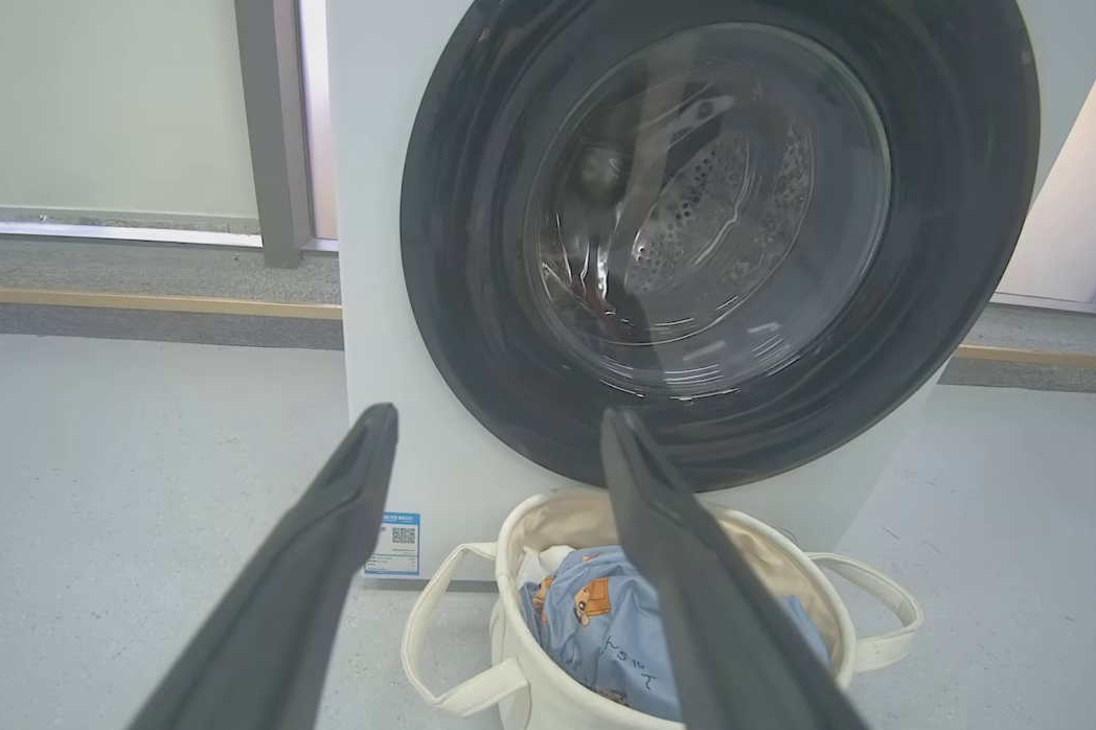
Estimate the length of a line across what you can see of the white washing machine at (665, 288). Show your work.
Physical span: about 51.0 cm
Edges: (342, 288), (994, 288)
Apparent span = 994 - 342 = 652 px
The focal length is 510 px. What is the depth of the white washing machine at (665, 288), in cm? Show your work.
Depth = focal length * physical span / apparent span = 510 * 51.0 / 652 = 39.9 cm
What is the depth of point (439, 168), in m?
0.345
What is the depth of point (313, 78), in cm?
97.4
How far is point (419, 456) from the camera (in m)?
0.490
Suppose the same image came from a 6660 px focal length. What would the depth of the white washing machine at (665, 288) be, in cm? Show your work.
Depth = focal length * physical span / apparent span = 6660 * 51.0 / 652 = 521.0 cm
